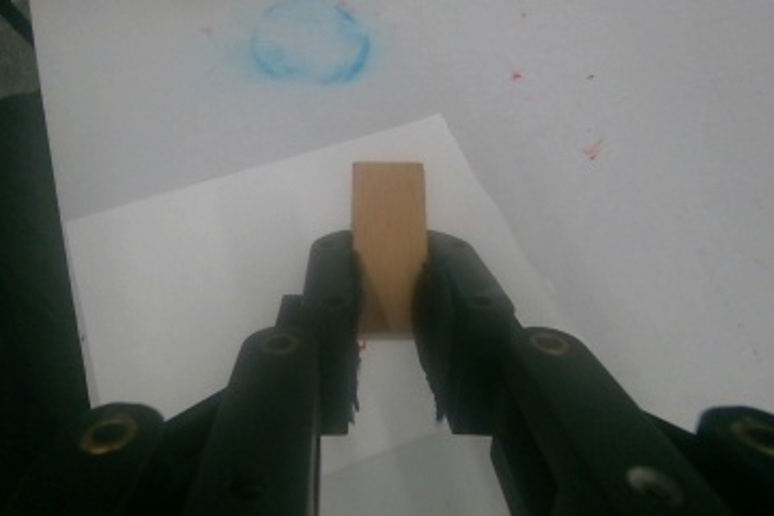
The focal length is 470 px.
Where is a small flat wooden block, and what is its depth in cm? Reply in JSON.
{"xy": [388, 211], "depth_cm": 9.7}
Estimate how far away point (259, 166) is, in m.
0.170
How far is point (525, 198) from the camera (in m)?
0.172
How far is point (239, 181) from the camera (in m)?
0.168
